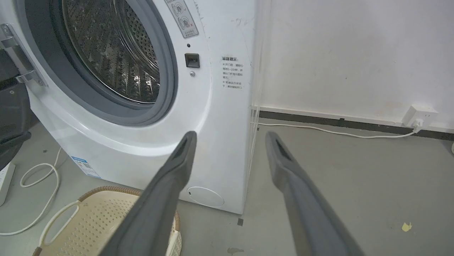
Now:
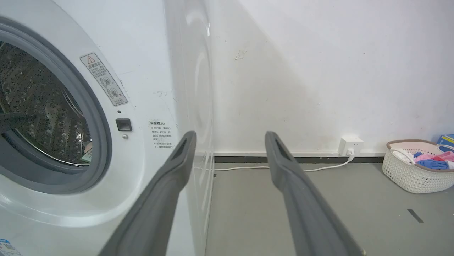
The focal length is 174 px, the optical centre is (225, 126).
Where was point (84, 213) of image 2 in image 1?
[148, 145]
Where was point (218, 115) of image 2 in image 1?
[269, 66]
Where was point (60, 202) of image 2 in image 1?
[128, 134]
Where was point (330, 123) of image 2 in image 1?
[402, 87]
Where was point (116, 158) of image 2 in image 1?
[180, 96]
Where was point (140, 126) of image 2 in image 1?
[212, 61]
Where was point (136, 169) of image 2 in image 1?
[198, 109]
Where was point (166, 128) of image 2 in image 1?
[238, 65]
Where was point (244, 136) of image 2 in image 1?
[295, 92]
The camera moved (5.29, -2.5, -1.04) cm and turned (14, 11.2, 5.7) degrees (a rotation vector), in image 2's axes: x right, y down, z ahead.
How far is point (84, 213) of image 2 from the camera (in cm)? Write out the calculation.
Same point in image 1: (148, 145)
Lens distortion: too large to triangulate
Depth: about 37.7 cm
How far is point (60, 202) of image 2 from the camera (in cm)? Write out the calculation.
Same point in image 1: (128, 134)
Lens distortion: too large to triangulate
Depth: about 37.0 cm
